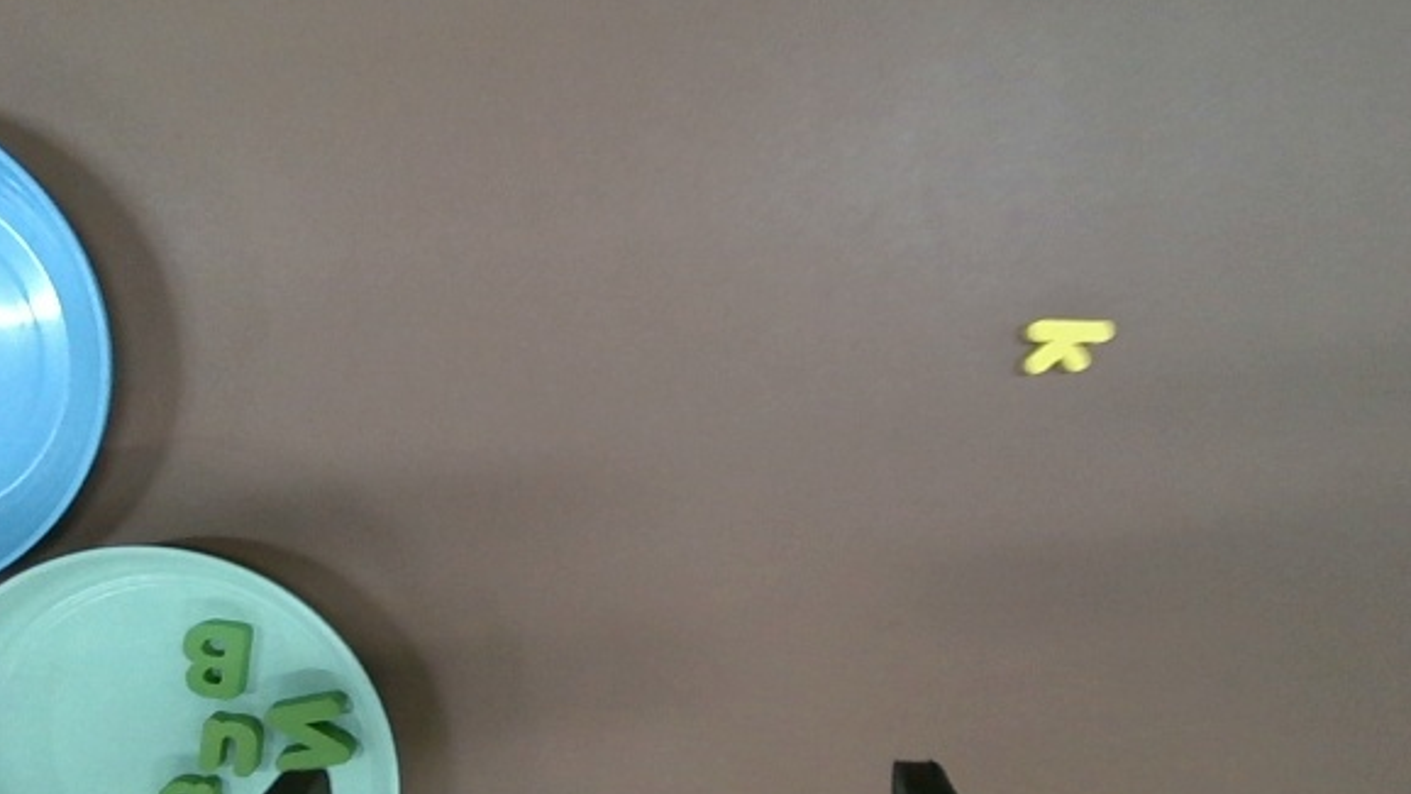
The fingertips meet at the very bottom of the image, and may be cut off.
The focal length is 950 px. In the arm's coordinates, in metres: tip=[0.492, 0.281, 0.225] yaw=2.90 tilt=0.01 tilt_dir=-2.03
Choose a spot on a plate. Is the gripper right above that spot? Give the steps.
Plate: at (40, 699)
Where the gripper would land: (646, 519)
Gap right in the image: about -0.255 m
Gap up in the image: about -0.070 m
Image right, in the arm's axes = (cos(yaw), sin(yaw)) = (cos(2.90), sin(2.90)) = (-0.971, 0.239)
Image up, in the arm's axes = (-sin(yaw), cos(yaw)) = (-0.239, -0.971)
Move = gap right * image right + gap up * image up = -0.255 * (-0.971, 0.239) + (-0.070) * (-0.239, -0.971) = (0.264, 0.007) m
Target = tip + move = (0.492, 0.281) + (0.264, 0.007) = (0.756, 0.288) m
Distance to move = sqrt(0.264^2 + 0.007^2) = 0.264 m
Lined up (within 0.02 m)? 0.264 >= 0.02, so no
